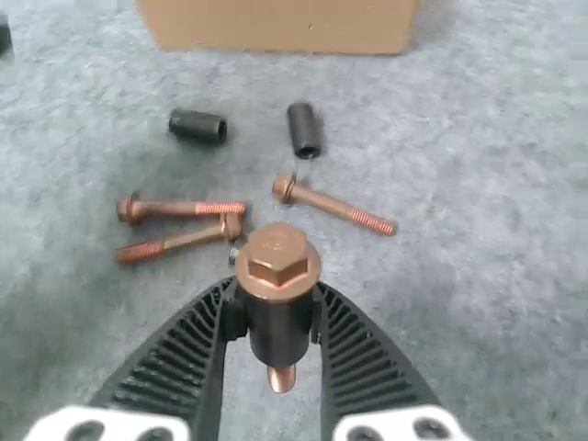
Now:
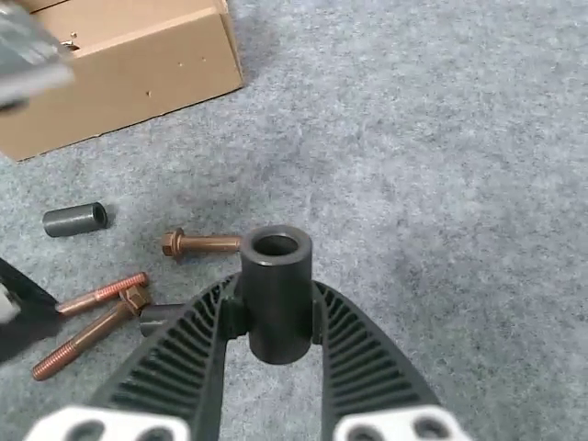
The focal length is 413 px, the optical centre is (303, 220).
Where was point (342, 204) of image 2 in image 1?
[461, 214]
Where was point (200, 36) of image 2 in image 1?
out of view
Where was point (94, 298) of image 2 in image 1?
[193, 210]
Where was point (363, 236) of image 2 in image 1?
[472, 255]
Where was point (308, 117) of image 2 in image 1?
[456, 111]
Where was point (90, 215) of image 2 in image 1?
[215, 128]
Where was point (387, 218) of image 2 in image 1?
[503, 246]
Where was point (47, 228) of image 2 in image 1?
[172, 124]
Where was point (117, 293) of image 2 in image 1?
[215, 214]
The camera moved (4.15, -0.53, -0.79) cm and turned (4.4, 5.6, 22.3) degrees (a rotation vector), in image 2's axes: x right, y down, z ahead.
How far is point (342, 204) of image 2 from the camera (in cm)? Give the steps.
Same point in image 1: (461, 214)
Lens distortion: small
Without the rotation = (461, 214) rotated by (-4.4, -5.6, -22.3) degrees = (409, 195)
Shift in x = 409 - 342 = 67 px
Pixels from centre = 409 - 303 = 106 px
Depth = (focal length * move right - pixels from centre * move ahead) / shift = (413 * 4.15 - 106 * (-0.79)) / 67 = (1713.95 - (-83.74)) / 67 = 1797.69 / 67 = 26.8 cm
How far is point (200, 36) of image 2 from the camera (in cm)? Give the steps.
Same point in image 1: out of view, so can't triangulate
Depth by eye ≈ 27.2 cm
